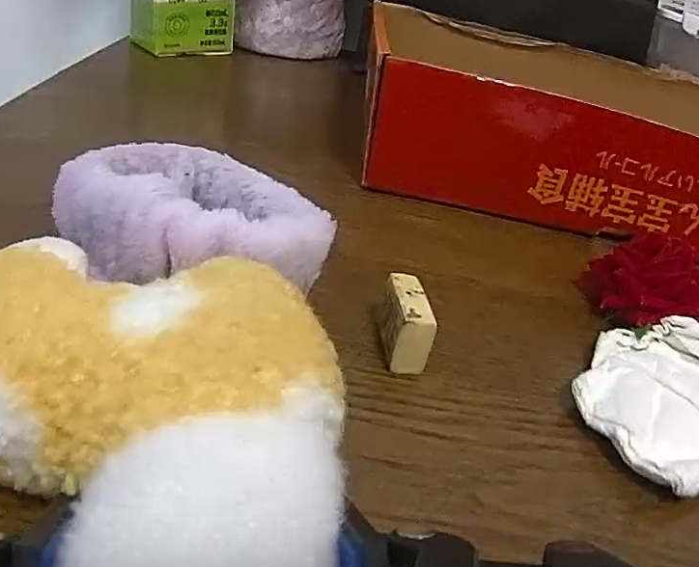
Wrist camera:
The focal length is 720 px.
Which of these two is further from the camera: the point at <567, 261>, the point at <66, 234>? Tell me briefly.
The point at <567, 261> is deeper.
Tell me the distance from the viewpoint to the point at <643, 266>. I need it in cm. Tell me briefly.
That's 29.6 cm.
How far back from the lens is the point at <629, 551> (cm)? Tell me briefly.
19.1 cm or so.
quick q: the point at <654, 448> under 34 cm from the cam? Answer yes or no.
Yes.
